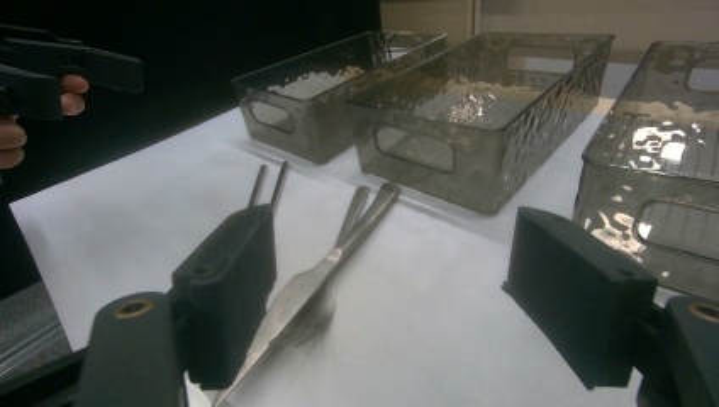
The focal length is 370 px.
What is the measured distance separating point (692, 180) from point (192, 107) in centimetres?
88.0

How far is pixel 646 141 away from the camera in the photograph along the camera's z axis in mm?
353

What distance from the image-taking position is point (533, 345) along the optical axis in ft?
0.678

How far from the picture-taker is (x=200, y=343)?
6.8 cm

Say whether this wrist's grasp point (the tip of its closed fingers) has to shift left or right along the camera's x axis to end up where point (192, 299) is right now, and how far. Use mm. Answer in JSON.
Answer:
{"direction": "left", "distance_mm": 38}

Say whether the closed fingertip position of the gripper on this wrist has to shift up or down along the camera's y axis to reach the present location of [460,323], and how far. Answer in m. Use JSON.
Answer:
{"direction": "down", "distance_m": 0.067}

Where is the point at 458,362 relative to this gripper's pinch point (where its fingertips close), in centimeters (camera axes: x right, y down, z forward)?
(4.7, 8.2, 9.3)

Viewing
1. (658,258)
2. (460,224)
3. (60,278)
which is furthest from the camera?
(60,278)

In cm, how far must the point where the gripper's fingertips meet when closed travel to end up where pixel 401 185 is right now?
24.2

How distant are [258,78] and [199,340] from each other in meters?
0.462

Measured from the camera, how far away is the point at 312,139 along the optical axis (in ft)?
1.284

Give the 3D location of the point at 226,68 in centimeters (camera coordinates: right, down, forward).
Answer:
(-31.3, -31.9, 86.9)

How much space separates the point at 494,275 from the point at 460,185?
80mm

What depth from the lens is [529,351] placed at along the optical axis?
20.4 cm

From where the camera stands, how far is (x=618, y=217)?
0.214m

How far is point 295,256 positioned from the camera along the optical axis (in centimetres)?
29.5

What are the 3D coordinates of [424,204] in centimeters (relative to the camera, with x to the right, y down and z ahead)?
(5.8, 0.1, 32.4)

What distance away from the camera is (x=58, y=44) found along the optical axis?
25.8 centimetres

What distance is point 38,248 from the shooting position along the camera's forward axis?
0.359 m

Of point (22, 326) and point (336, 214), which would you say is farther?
point (22, 326)

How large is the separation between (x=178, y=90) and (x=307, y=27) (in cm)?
39.1

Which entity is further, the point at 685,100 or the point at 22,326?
the point at 22,326

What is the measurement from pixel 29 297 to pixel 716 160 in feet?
5.859

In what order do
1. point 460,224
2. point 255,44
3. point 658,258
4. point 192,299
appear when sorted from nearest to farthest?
1. point 192,299
2. point 658,258
3. point 460,224
4. point 255,44

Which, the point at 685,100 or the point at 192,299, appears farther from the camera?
the point at 685,100

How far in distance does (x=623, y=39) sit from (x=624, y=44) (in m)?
0.010

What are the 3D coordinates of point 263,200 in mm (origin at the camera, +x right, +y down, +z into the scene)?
(-95, -3, 368)
